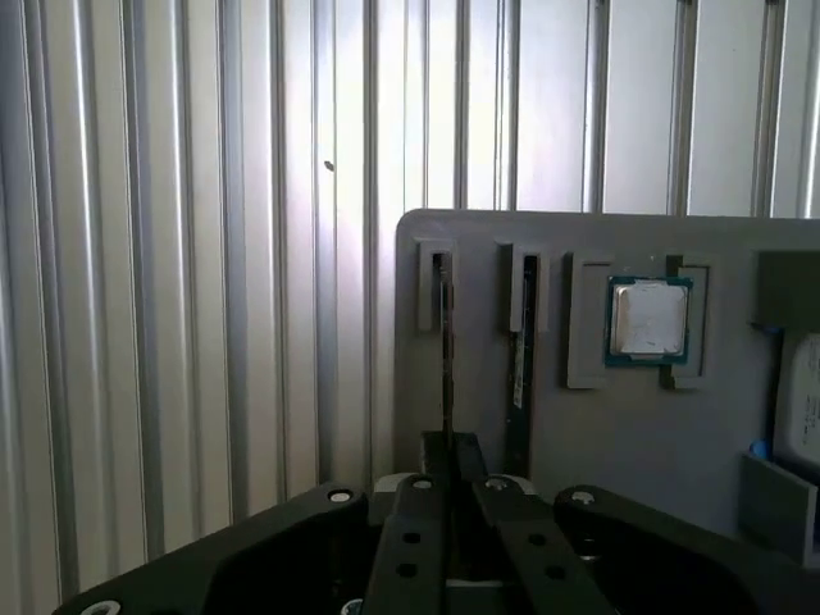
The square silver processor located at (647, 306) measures 0.032 m across.
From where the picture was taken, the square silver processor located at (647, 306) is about 0.210 m away.
